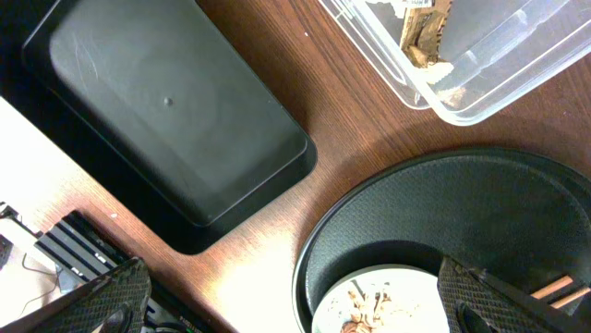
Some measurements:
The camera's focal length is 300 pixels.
Which way and how far, on each of its three axes, should the hand travel to reach the shallow black tray at (x=138, y=64)? Roughly is fine. Reply in plain English.
Looks like 6 in left, 1 in up and 9 in forward.
Side of the round tray at (x=487, y=206) with respect to the end effector: left or right? Reply in plain English.
Confirmed: right.
Robot self-check: advance 13 in in gripper direction; still short of the round tray at (x=487, y=206)?
No.
